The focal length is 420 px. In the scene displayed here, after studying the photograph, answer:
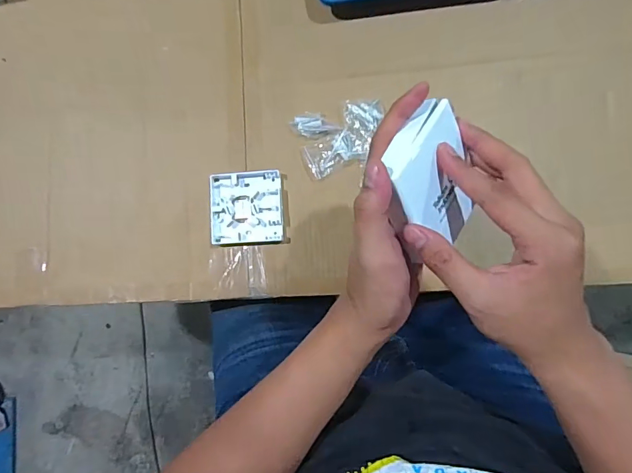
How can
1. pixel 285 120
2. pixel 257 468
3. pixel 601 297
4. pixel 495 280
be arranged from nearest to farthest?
1. pixel 495 280
2. pixel 257 468
3. pixel 285 120
4. pixel 601 297

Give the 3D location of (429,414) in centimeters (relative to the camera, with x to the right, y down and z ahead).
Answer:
(9.3, 14.9, 35.8)

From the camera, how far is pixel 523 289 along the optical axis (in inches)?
10.55

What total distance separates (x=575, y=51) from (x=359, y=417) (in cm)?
47.2

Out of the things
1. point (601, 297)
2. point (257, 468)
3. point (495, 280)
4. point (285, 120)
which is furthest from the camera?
point (601, 297)

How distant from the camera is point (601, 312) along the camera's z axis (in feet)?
3.779

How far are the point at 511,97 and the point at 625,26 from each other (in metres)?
0.127

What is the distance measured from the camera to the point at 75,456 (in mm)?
1220

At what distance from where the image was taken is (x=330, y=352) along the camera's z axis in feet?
1.026

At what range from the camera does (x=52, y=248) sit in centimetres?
53.4

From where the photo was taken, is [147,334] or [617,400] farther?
[147,334]

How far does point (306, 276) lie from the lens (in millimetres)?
499

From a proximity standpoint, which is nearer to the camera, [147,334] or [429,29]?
[429,29]

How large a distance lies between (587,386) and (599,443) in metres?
0.054

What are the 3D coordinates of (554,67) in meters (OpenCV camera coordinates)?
(0.279, -0.200, 0.514)

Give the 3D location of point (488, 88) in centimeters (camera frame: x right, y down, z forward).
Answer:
(21.5, -18.7, 54.4)

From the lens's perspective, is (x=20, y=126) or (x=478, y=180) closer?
(x=478, y=180)

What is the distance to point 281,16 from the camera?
20.88 inches

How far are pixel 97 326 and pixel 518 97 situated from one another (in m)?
1.238

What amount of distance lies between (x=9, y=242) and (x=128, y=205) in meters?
0.159

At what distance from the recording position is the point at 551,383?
29.4cm

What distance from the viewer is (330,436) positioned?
35.5 centimetres

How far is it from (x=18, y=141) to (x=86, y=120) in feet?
0.309
